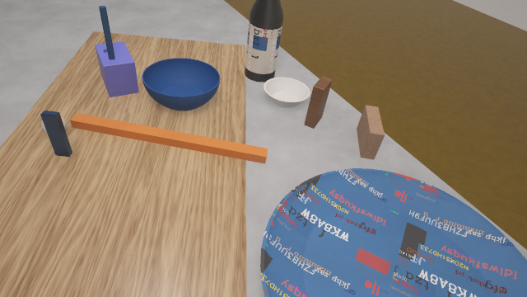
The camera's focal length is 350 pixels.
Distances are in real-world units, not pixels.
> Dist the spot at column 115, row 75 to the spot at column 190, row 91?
around 0.104 m
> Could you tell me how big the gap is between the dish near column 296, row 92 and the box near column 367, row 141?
around 0.082 m
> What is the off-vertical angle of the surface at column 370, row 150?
around 0°
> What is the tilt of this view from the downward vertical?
around 49°
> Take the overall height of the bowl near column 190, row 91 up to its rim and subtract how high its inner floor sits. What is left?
around 0.034 m
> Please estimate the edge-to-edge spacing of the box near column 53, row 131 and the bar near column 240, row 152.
around 0.042 m
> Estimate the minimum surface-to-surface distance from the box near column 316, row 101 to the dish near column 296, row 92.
around 0.015 m
